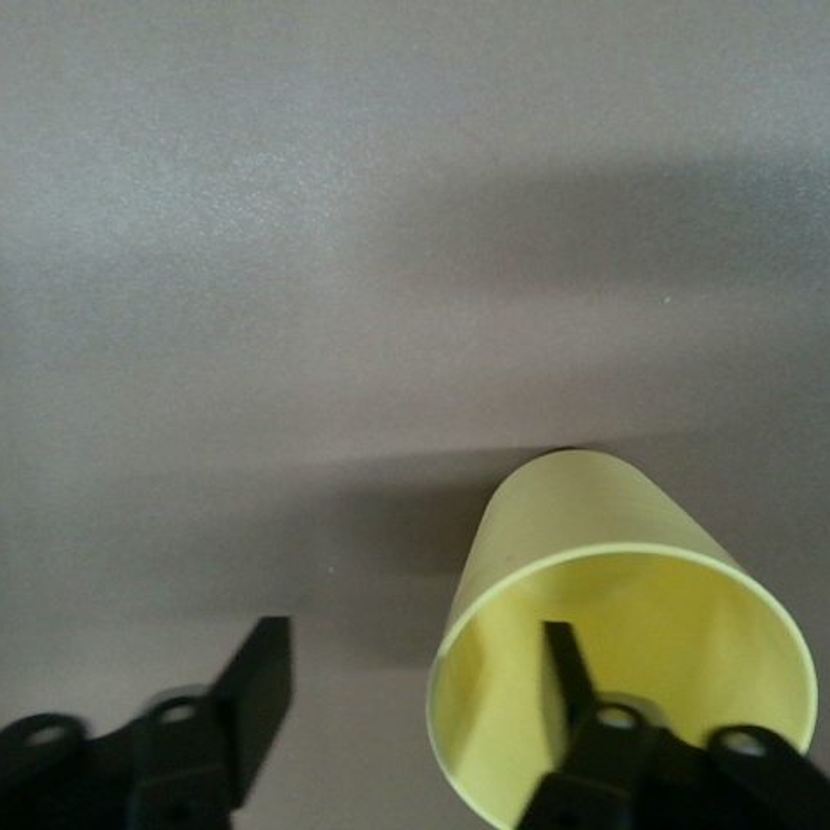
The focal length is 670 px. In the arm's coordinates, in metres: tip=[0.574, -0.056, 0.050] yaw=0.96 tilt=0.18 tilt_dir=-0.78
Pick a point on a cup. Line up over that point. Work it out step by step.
Cup: pixel (625, 676)
Spot straight below the gripper: (429, 572)
Error right in the image ~ 0.056 m
Error up in the image ~ -0.013 m
Image right, in the arm's axes = (cos(yaw), sin(yaw)) = (cos(0.96), sin(0.96)) = (0.574, 0.819)
Image up, in the arm's axes = (-sin(yaw), cos(yaw)) = (-0.819, 0.574)
Move = error right * image right + error up * image up = 0.056 * (0.574, 0.819) + (-0.013) * (-0.819, 0.574) = (0.043, 0.038) m
Goal = tip + move = (0.574, -0.056) + (0.043, 0.038) = (0.617, -0.018) m
Length of the move = sqrt(0.043**2 + 0.038**2) = 0.057 m
Already lined up (within 0.02 m)? 0.057 >= 0.02, so no
